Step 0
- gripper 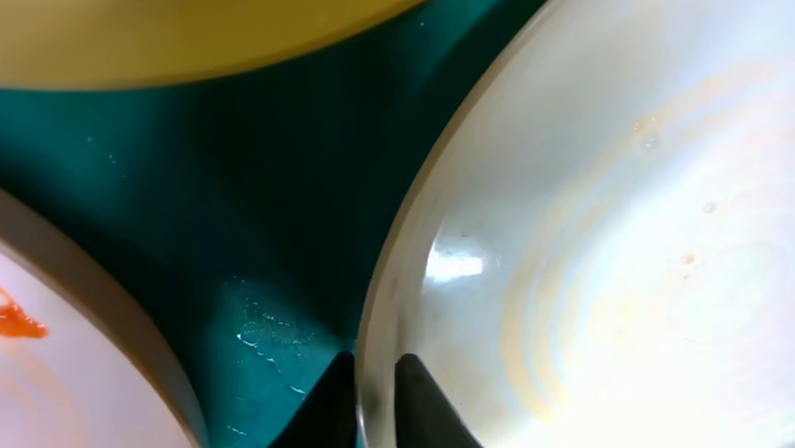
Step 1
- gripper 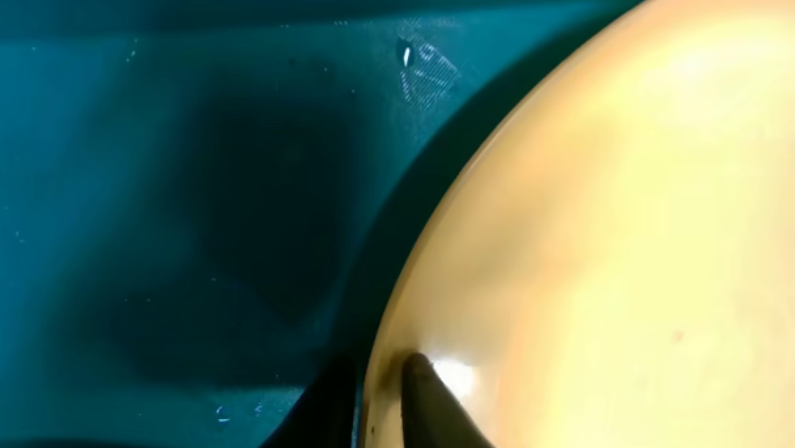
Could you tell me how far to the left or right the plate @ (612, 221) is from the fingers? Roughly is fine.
Right: 2 inches.
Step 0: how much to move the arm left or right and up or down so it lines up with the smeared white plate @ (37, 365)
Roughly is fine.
Left: 3 inches / up: 0 inches.
